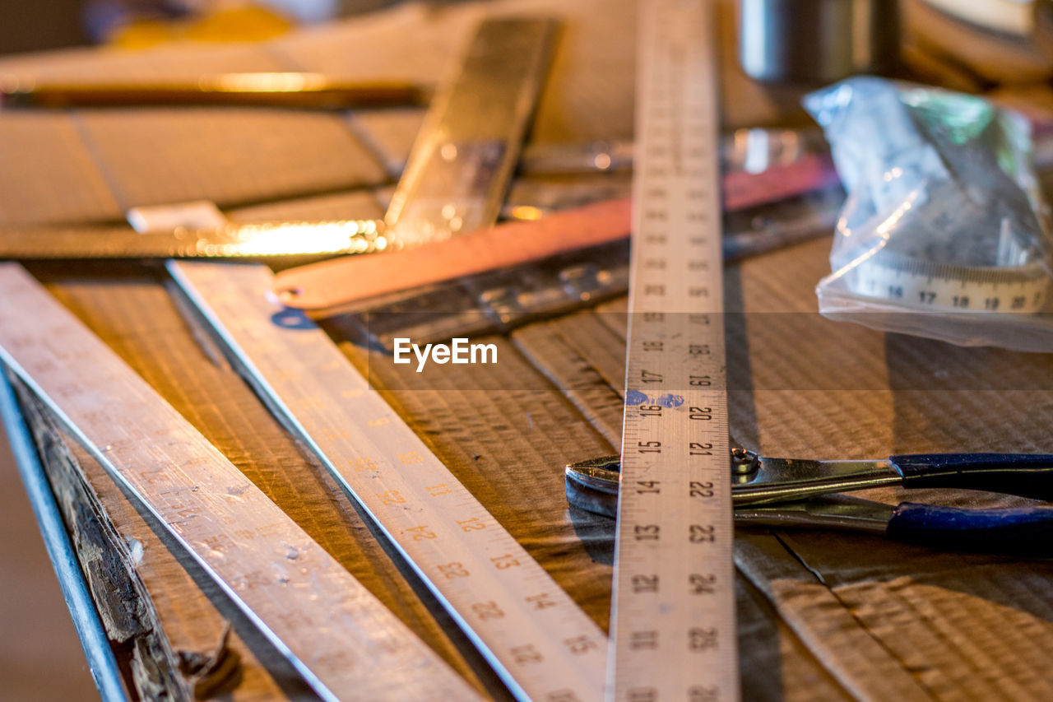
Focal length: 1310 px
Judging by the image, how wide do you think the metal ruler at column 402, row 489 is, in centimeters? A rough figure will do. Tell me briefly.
Probably around 3 cm.
